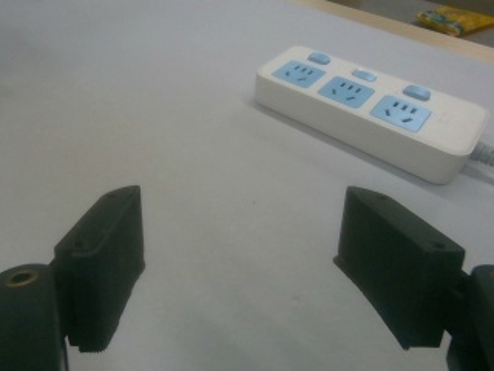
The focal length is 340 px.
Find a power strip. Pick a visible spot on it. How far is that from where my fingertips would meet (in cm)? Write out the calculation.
Where the fingertips would meet: at (239, 204), depth ≈ 11.2 cm
Power strip: at (409, 124), depth ≈ 23.0 cm
Forward = object depth − fingertip depth = 23.0 − 11.2 = 11.8 cm
Right of the fingertips ≈ 12.7 cm
Down from the fingertips ≈ -4.8 cm
Total distance = √(forward² + right² + down²) = √(11.8² + 12.7² + (-4.8)²) = 18.0 cm
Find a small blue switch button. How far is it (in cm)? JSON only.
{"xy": [416, 91], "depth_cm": 25.2}
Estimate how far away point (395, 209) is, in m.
0.08
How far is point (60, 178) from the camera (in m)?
0.24
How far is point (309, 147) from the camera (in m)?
0.26
